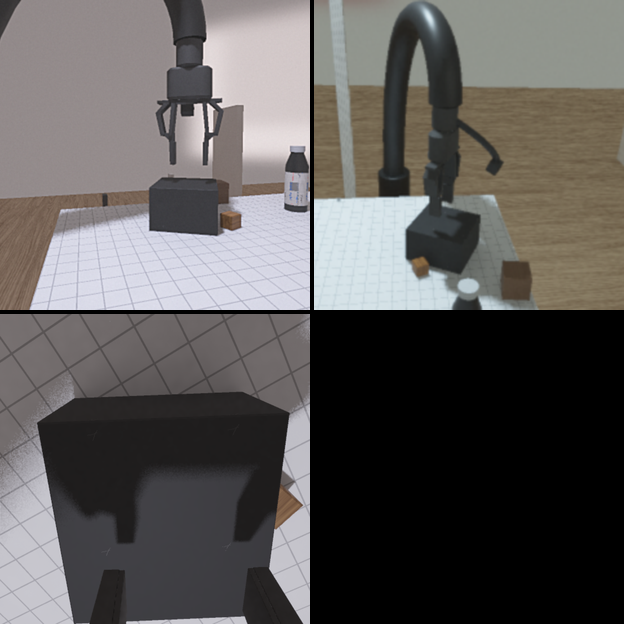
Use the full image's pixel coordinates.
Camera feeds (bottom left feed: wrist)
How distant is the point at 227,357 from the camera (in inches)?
7.74

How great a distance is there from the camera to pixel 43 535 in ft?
0.801

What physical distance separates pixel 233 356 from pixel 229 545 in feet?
0.397

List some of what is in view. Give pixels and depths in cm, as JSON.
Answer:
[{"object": "box", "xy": [165, 498], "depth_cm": 14.9}]

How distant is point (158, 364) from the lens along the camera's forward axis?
0.197 metres

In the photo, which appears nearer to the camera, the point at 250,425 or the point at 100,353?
the point at 250,425

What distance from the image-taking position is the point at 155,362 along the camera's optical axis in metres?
0.197

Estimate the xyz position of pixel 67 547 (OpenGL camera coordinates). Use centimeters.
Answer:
(-4.7, -4.2, -15.9)

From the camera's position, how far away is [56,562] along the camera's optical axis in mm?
254

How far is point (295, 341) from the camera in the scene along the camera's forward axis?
7.62 inches

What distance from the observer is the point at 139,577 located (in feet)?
0.549

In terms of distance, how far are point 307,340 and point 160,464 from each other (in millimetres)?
135

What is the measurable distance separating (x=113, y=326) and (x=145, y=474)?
0.105 m

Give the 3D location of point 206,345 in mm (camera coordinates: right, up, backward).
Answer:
(33, 80, -193)

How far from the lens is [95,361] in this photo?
19.6 cm

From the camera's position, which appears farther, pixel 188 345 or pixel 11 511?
pixel 11 511

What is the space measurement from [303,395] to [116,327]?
133 millimetres

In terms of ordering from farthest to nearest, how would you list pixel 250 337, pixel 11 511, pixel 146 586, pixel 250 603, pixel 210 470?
pixel 11 511 > pixel 250 337 > pixel 146 586 > pixel 210 470 > pixel 250 603
